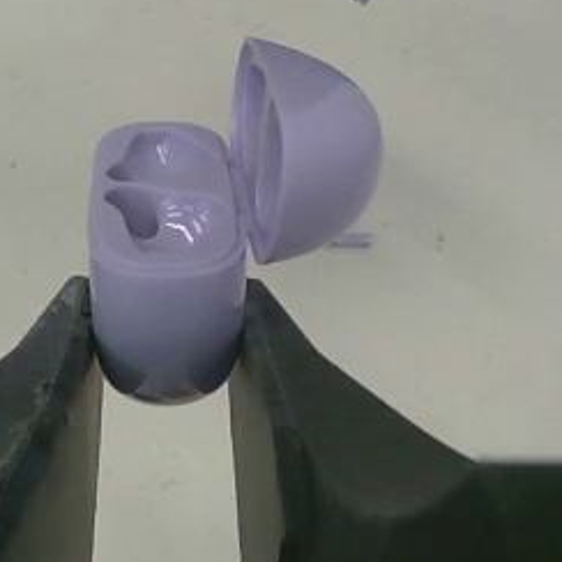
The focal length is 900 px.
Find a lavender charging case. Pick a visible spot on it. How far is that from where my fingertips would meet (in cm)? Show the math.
Where the fingertips would meet: at (170, 299), depth ~ 14.9 cm
Lavender charging case: at (178, 199), depth ~ 11.5 cm
Forward = object depth - fingertip depth = 11.5 - 14.9 = -3.4 cm
Right of the fingertips ~ 0.1 cm
Down from the fingertips ~ -1.7 cm
Total distance = sqrt(forward**2 + right**2 + down**2) = sqrt((-3.4)**2 + 0.1**2 + (-1.7)**2) = 3.8 cm
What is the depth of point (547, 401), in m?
0.362
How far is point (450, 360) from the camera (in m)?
0.382
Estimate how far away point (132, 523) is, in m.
0.333
